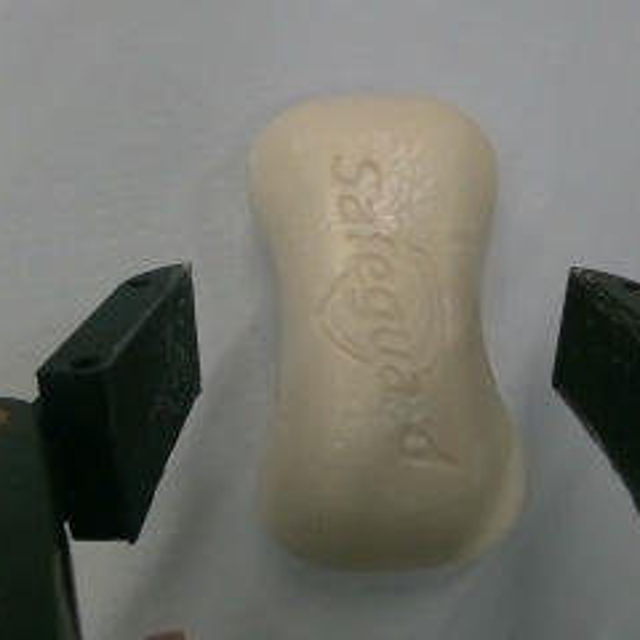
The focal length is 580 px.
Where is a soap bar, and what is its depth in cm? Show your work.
Position in the image: (390, 473)
Edges: (381, 96), (394, 568)
Span in the image = √((394 − 381)² + (568 − 96)²) = 472 px
Real span ≈ 8.7 cm
Depth = focal length × real span / span in the image = 580 × 8.7 / 472 = 10.7 cm
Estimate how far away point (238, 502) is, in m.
0.127
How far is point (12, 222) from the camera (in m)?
0.133
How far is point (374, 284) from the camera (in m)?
0.102
